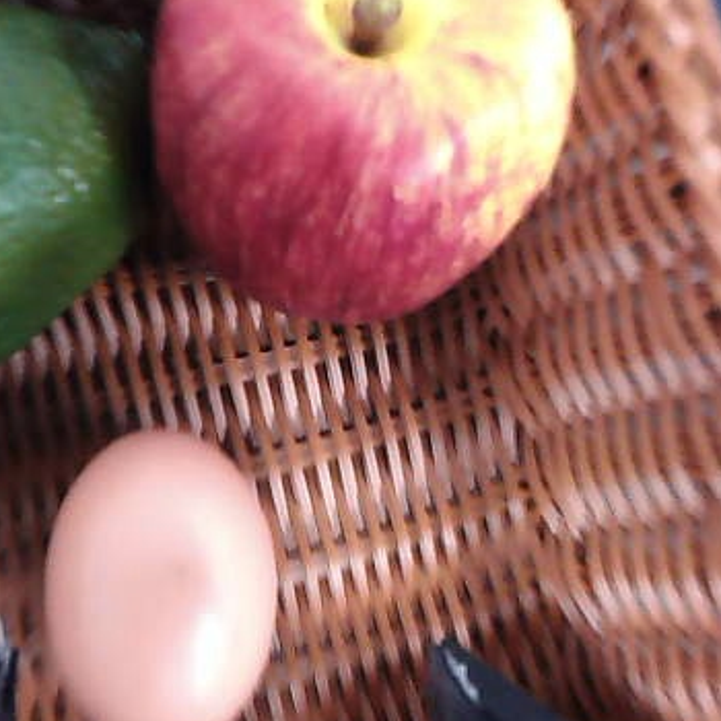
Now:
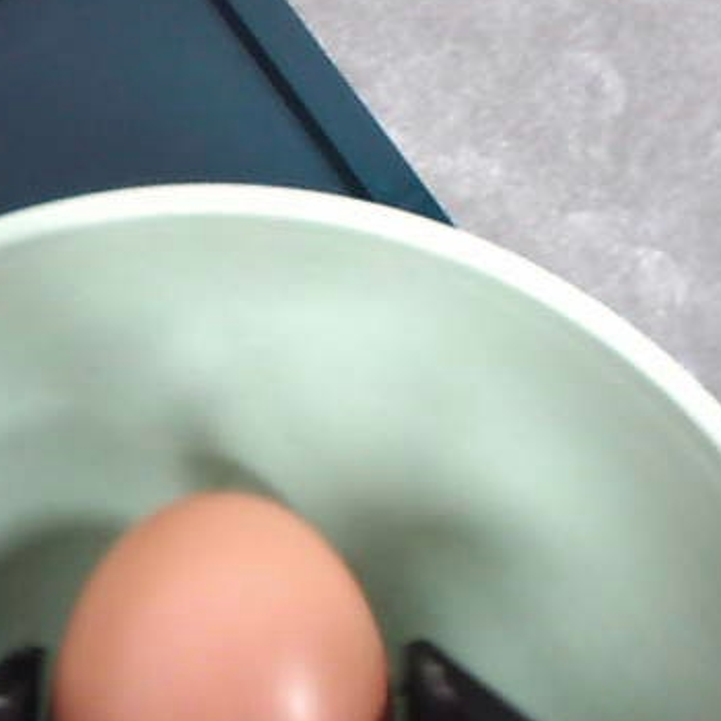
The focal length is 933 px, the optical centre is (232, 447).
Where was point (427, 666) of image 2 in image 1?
on the gripper
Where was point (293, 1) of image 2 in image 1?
out of view
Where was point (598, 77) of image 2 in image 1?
out of view
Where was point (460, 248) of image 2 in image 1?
out of view
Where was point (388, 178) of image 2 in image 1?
out of view
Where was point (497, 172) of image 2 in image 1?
out of view
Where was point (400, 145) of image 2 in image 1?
out of view
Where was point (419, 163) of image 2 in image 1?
out of view
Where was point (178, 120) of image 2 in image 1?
out of view
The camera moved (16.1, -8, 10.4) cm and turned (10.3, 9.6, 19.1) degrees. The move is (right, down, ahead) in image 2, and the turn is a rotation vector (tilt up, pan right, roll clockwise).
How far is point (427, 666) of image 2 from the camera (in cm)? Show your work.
In image 1: it moves with the camera, so can't triangulate
Depth by eye ≈ 11.6 cm
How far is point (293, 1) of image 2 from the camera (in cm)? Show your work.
In image 1: out of view, so can't triangulate
Depth by eye ≈ 18.3 cm
